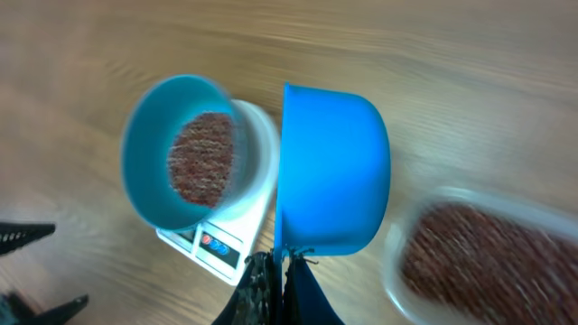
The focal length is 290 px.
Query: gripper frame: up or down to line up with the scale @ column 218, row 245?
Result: down
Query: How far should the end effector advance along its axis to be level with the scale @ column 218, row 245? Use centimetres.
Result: 22.4 cm
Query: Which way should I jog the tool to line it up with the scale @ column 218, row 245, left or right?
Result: left
